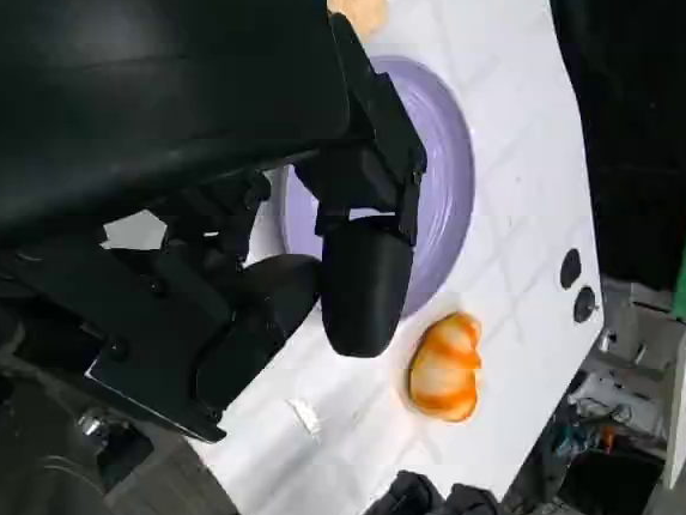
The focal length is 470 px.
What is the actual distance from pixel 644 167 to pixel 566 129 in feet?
1.128

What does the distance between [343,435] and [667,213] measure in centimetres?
73.5

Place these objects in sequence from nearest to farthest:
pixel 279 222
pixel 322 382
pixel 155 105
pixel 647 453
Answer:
pixel 155 105, pixel 279 222, pixel 322 382, pixel 647 453

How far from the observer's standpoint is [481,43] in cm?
41.6

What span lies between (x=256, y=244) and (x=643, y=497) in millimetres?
1842

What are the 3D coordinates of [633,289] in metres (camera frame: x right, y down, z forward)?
(0.551, 0.061, 0.871)

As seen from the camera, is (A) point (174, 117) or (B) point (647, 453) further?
(B) point (647, 453)

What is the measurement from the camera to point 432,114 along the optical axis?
1.231 feet

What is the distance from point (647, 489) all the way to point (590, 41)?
1544 mm

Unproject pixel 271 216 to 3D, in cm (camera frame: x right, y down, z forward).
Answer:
(-4.6, -2.7, 30.6)

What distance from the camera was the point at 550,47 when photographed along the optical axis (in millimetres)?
491

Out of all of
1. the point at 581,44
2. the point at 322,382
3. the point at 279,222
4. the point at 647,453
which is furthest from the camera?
the point at 647,453

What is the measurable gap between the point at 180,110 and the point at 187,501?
1136mm

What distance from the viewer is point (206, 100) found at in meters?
0.064

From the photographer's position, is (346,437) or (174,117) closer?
(174,117)

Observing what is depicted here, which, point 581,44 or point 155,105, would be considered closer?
point 155,105

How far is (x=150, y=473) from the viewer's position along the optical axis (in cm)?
94.5

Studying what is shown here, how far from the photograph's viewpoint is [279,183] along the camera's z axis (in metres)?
0.301

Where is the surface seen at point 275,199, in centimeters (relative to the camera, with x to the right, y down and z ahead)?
(-4.3, -3.7, 30.5)

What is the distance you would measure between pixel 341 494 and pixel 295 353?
0.152 metres

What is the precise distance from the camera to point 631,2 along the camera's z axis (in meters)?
0.668

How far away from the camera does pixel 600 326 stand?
73.5 centimetres

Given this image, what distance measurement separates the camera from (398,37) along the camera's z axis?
1.149ft
